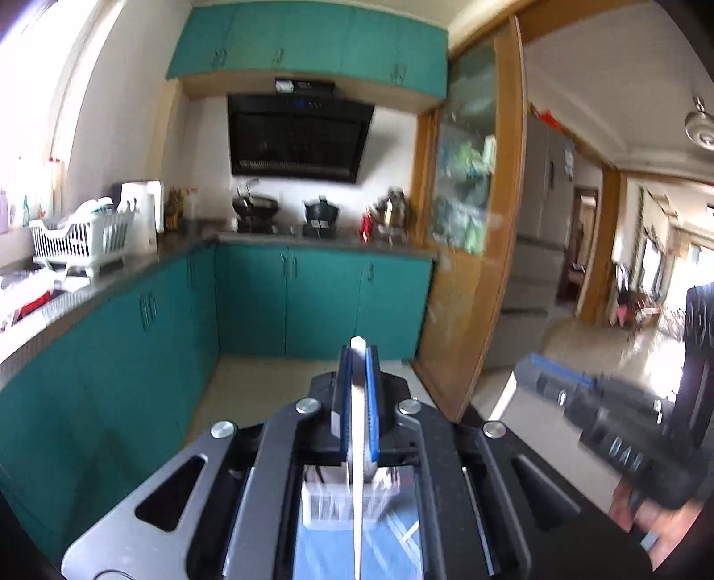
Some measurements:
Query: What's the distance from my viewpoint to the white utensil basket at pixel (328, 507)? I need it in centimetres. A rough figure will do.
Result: roughly 32 cm
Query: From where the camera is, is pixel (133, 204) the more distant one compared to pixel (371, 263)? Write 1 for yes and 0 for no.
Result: 0
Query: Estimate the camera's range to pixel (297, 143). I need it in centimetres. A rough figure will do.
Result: roughly 156 cm
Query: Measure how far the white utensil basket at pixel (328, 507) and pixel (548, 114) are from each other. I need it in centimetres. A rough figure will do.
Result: roughly 236 cm
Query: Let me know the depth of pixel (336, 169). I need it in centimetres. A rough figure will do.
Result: roughly 175 cm
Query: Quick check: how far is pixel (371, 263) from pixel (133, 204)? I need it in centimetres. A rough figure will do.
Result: roughly 121 cm
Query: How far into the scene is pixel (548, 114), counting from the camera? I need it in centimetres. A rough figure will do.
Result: roughly 134 cm
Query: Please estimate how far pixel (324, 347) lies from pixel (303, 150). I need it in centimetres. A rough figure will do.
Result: roughly 126 cm
